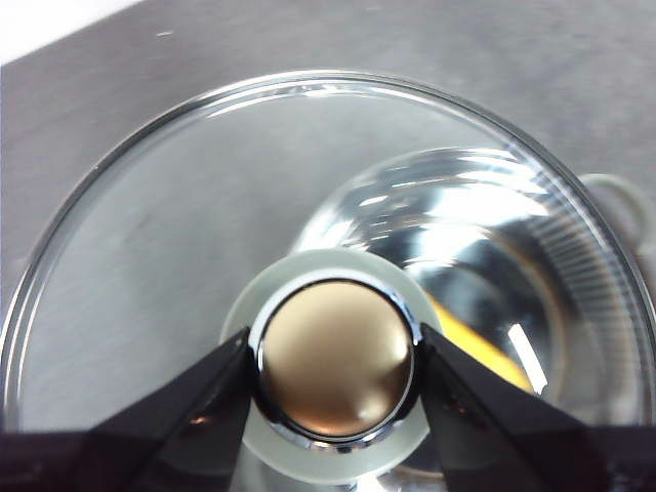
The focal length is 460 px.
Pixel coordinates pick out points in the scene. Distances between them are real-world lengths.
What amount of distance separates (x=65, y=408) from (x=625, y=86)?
0.62 metres

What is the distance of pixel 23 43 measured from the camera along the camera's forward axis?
1.510ft

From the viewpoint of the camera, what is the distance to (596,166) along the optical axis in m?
0.47

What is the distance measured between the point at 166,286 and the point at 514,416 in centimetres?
38.7

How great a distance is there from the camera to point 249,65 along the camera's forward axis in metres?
0.49

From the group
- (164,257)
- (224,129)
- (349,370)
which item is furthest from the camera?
(224,129)

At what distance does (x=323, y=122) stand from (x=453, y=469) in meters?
0.42

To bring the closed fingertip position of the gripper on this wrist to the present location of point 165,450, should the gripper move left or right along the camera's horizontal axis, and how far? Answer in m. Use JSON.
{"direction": "left", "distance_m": 0.027}

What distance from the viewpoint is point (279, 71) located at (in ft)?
1.60

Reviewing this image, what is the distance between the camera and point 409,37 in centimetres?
50.5

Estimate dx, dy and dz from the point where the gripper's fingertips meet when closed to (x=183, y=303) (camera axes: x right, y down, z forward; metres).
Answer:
(-0.136, 0.025, 0.285)

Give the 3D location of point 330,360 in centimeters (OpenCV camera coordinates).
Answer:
(-0.1, 2.7, 10.8)

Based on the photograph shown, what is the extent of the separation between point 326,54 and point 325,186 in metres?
0.15

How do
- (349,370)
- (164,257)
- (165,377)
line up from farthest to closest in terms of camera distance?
(164,257) → (165,377) → (349,370)

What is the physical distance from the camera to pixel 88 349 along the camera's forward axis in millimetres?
404

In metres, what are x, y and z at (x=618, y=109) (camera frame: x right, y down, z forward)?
(0.295, -0.144, 0.488)

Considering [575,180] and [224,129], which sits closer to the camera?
[575,180]

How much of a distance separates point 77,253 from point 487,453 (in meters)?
0.43

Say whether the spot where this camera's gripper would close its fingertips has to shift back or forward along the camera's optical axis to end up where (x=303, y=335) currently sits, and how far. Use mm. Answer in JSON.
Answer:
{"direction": "back", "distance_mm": 23}

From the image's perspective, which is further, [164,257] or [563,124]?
[563,124]

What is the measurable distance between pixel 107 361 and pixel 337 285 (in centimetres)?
36.0

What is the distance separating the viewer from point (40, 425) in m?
0.39

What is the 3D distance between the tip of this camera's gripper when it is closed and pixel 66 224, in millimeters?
104

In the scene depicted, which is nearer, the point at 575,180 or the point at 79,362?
the point at 575,180

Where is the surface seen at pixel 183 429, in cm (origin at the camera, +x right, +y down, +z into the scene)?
(-2.6, 3.2, 8.0)

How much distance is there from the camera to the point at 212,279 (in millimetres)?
425

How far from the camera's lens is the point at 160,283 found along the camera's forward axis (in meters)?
0.42
